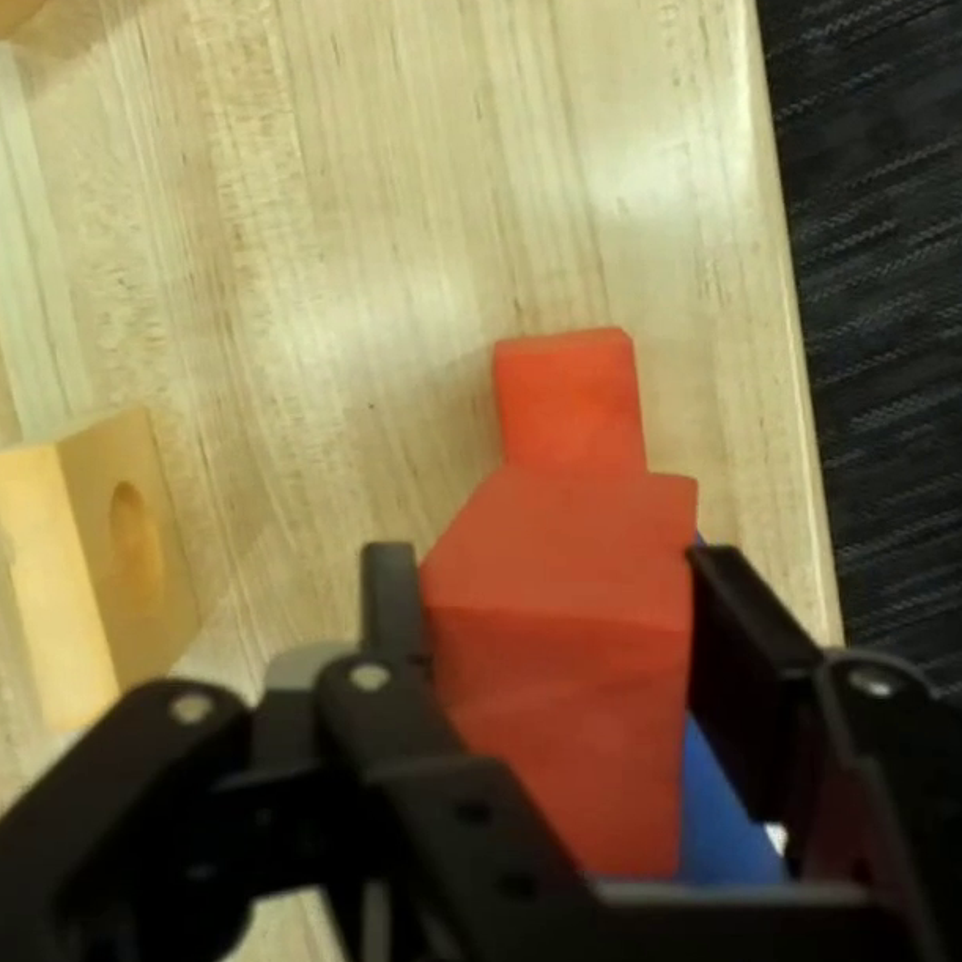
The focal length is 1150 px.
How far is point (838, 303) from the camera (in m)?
1.267
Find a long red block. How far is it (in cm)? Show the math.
Position in the image: (570, 400)
Edge pixels: (498, 413), (639, 397)
Size in pixels = √((639 - 498)² + (413 - 397)²) = 142 px
True size ≈ 3.7 cm
Depth = focal length × true size / size in pixels = 1150 × 3.7 / 142 = 30.0 cm
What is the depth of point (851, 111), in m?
1.224
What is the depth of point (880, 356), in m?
1.271
